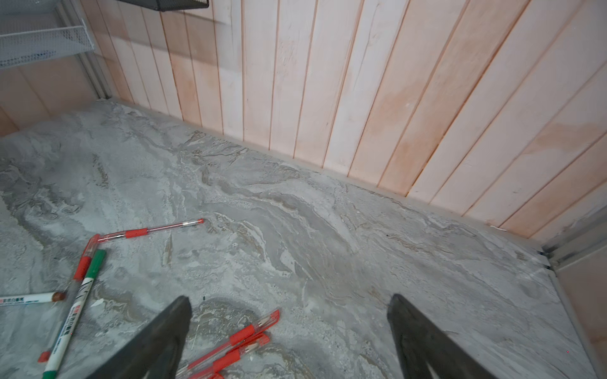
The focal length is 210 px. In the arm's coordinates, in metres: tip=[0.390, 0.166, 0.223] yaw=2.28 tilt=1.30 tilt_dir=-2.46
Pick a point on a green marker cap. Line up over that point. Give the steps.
Green marker cap: at (100, 254)
Spot straight below the gripper: below the image
Offset right in the image ~ -0.252 m
Offset up in the image ~ 0.130 m
Image right, in the arm's axes = (cos(yaw), sin(yaw)) = (cos(2.28), sin(2.28)) = (-0.651, 0.759)
Image up, in the arm's axes = (-sin(yaw), cos(yaw)) = (-0.759, -0.651)
Move = offset right * image right + offset up * image up = -0.252 * (-0.651, 0.759) + 0.130 * (-0.759, -0.651) = (0.065, -0.276) m
New position = tip + move = (0.390, 0.166) + (0.065, -0.276) = (0.455, -0.110) m
Distance to move = sqrt(0.065**2 + (-0.276)**2) = 0.284 m
Lined up before the move (within 0.02 m)? 0.284 >= 0.02, so no
